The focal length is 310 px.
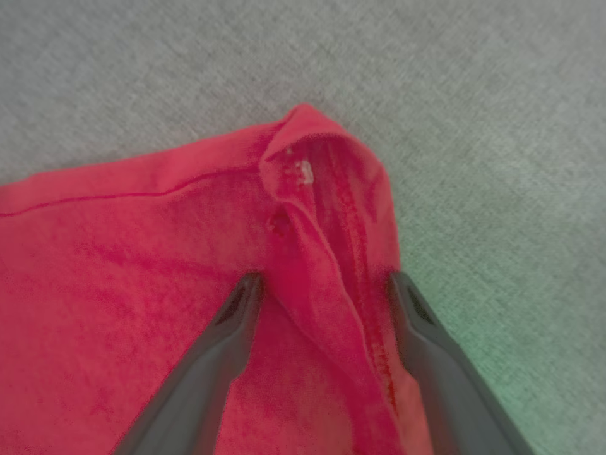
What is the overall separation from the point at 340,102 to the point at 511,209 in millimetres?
74

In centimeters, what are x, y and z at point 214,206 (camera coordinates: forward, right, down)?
(11.2, -3.1, -0.7)

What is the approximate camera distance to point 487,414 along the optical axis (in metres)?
0.058

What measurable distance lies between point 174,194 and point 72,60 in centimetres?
6.4

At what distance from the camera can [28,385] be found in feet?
0.359

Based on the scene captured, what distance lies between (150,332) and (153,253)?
28 millimetres

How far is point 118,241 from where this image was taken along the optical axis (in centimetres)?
11.2

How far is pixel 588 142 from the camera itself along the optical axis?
112 millimetres

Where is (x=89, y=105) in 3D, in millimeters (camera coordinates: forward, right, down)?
(114, -77, -44)

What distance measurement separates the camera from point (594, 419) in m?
0.111

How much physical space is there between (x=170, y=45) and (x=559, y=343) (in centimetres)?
18.0

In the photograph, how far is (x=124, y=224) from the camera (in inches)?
4.37

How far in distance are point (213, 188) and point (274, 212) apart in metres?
0.023

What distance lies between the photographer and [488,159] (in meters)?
0.112

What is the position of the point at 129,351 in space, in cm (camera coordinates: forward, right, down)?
(11.2, -6.1, 4.4)

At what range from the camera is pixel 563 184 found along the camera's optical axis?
0.111 meters

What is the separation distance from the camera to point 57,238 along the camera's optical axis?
10.9 cm

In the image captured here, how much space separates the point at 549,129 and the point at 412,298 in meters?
0.086
